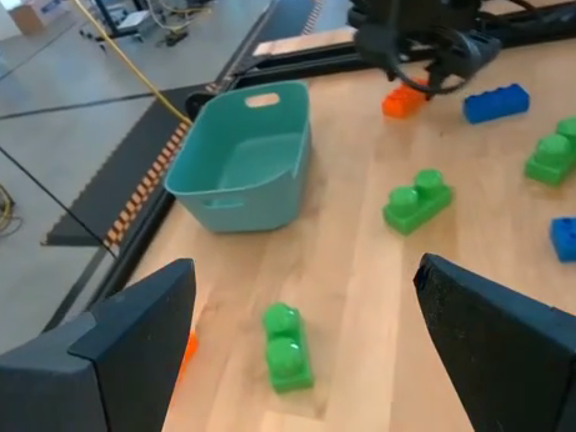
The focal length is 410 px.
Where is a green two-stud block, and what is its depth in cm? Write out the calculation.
Position in the image: (291, 376)
Opposite edges: (277, 303), (293, 389)
Span in the image = sqrt((293 - 277)^2 + (389 - 303)^2) = 87 px
Actual span: about 6.7 cm
Distance from the camera = focal length * actual span / span in the image = 410 * 6.7 / 87 = 31.6 cm
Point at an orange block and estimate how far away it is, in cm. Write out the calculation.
Position in the image: (405, 100)
Opposite edges: (391, 91), (412, 112)
Span in the image = sqrt((412 - 391)^2 + (112 - 91)^2) = 30 px
Actual span: about 4.0 cm
Distance from the camera = focal length * actual span / span in the image = 410 * 4.0 / 30 = 54.7 cm
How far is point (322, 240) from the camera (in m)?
0.425
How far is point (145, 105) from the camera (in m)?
3.063
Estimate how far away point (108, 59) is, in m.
4.204
